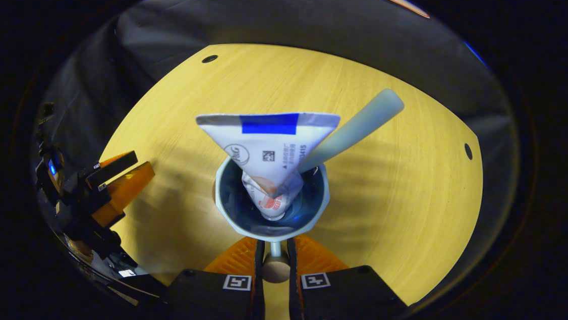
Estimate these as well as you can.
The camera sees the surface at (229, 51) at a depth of 36.6 centimetres.
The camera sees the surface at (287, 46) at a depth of 36.6 centimetres.
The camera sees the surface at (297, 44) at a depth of 35.3 centimetres.
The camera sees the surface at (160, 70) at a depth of 50.9 centimetres.
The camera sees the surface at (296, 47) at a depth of 36.3 centimetres.
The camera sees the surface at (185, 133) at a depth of 23.9 centimetres.
